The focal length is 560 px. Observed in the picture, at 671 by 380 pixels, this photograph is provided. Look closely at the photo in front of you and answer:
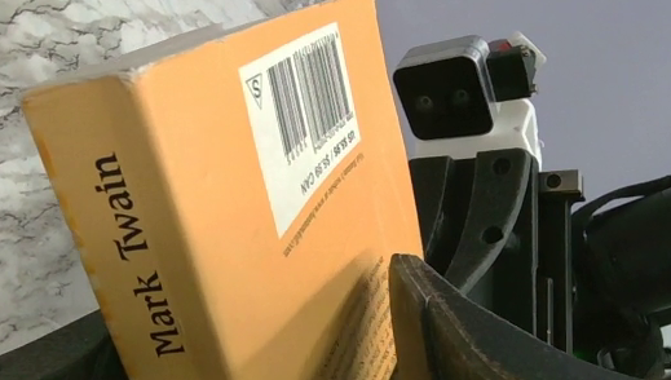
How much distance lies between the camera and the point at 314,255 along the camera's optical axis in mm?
117

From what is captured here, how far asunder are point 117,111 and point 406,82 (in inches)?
8.17

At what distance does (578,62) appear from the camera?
2.168 feet

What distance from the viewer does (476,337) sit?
8.8 centimetres

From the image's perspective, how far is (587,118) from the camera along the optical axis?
2.191 ft

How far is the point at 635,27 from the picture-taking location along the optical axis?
0.64 metres

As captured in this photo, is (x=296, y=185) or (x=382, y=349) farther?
(x=382, y=349)

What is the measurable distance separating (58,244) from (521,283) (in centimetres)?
20.4

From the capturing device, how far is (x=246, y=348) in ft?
0.30

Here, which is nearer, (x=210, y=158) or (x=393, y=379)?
(x=210, y=158)

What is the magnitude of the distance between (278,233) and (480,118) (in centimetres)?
18.2

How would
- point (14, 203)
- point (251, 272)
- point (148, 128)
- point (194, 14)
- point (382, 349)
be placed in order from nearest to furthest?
point (148, 128)
point (251, 272)
point (382, 349)
point (14, 203)
point (194, 14)

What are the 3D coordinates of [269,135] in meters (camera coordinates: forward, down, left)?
(0.103, -0.010, 0.012)

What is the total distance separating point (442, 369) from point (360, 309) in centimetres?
5.2

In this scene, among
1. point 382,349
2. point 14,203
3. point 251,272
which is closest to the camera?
point 251,272

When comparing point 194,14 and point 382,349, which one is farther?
point 194,14

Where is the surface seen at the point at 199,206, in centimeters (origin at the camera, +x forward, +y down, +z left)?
(8.2, 0.2, 2.0)

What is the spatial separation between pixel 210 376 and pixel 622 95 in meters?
0.68

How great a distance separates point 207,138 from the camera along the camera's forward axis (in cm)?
8.4

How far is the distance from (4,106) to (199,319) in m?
0.23

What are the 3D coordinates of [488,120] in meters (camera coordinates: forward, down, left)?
(0.262, -0.032, -0.071)

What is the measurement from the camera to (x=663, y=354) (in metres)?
0.31

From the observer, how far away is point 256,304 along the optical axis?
0.309 feet
